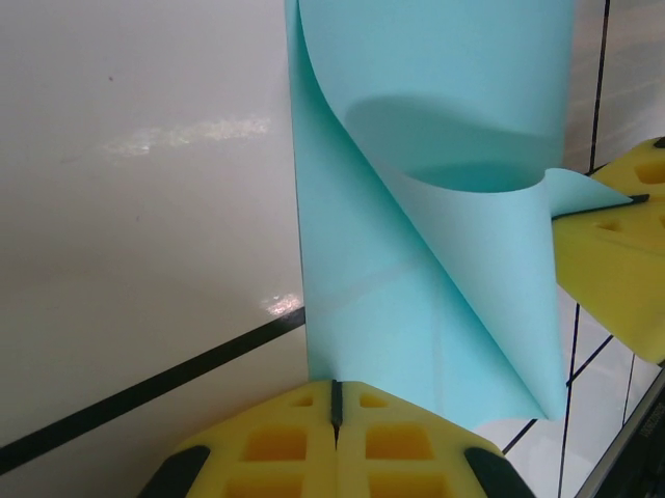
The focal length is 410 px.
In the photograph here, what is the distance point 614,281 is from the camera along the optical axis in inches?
3.89

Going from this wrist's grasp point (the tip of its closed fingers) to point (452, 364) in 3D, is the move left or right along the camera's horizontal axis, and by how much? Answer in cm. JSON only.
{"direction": "right", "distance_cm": 3.5}

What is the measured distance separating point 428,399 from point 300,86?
0.093 metres

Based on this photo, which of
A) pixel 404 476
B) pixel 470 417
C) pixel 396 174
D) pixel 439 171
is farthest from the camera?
pixel 470 417

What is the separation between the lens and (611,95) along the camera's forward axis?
16.1cm

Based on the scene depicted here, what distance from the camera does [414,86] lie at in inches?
3.53

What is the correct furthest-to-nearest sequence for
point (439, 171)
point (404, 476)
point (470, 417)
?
point (470, 417)
point (439, 171)
point (404, 476)

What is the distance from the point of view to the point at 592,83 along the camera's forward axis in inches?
5.82

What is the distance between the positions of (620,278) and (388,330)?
0.057 metres

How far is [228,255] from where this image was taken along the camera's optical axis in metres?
0.072

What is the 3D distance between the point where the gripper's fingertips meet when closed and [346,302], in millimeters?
23

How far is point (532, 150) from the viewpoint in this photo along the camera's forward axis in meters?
0.128

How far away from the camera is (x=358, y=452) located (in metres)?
0.063

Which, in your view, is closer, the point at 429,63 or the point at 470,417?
the point at 429,63

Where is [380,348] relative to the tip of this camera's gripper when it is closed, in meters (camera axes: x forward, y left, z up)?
(0.008, -0.011, 0.010)

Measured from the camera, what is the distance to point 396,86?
0.086m

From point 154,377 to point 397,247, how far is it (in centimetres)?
5.9

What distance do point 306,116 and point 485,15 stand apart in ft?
0.199

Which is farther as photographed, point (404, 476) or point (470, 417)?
point (470, 417)

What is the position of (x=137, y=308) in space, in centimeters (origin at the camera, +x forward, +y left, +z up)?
(6.4, 3.0, -0.9)

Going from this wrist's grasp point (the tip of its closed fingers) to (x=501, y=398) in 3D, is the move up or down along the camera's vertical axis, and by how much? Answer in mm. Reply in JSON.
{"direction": "down", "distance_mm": 19}

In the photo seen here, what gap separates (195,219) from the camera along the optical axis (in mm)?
67

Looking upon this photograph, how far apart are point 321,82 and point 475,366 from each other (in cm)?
10.2

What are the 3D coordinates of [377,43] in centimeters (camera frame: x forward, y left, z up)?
(8.1, -0.9, 4.1)

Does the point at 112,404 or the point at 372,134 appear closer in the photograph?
the point at 112,404

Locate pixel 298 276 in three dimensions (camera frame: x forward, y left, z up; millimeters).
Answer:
(82, 6, -5)

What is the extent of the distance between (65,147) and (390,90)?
0.060m
